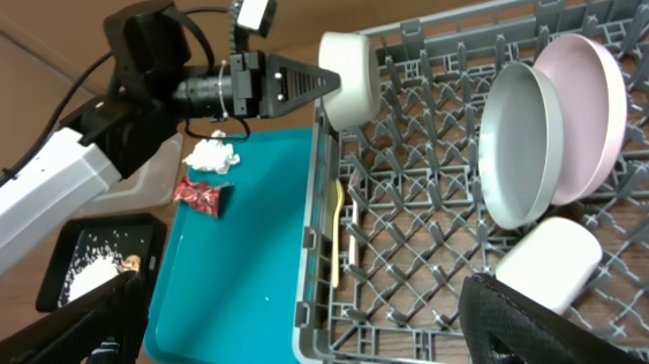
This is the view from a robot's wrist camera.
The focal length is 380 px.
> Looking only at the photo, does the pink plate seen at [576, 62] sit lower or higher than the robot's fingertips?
higher
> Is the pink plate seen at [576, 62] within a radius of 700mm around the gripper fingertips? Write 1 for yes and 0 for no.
1
